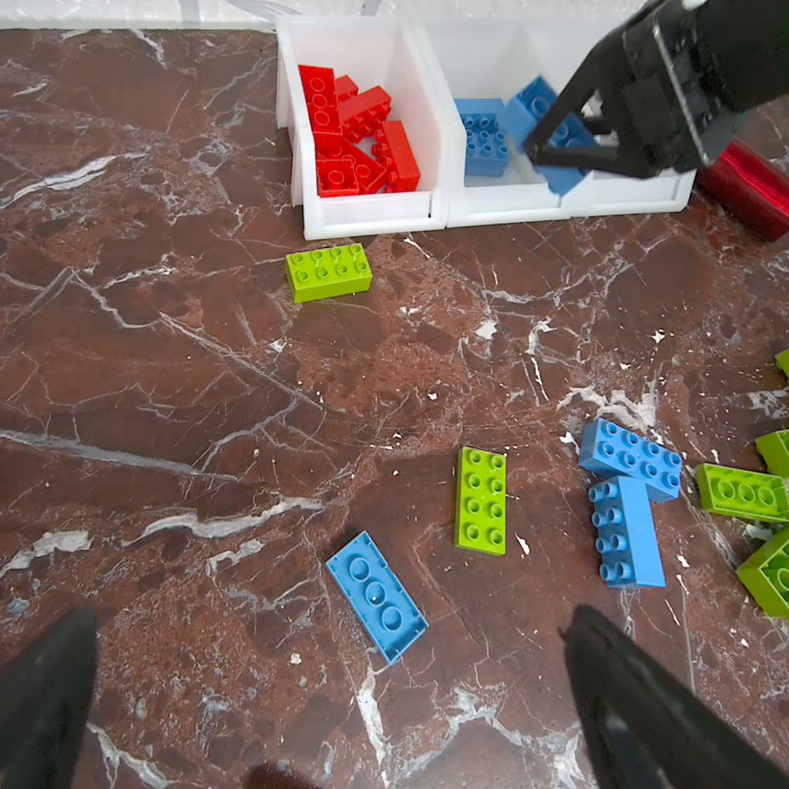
[request] In standard pixel coordinates, does the blue lego at (617, 453) have a larger x-coordinate than the blue brick at (384, 607)?
[reply] Yes
[request] Mirror this picture across its horizontal midline: is the blue lego at (617, 453) now right or left of centre?
[reply] Right
[request] Treating the image as a 2D array with row 0 at the bottom, is the blue lego at (617, 453) in a lower-numbered row than the blue brick at (384, 607)?
[reply] No
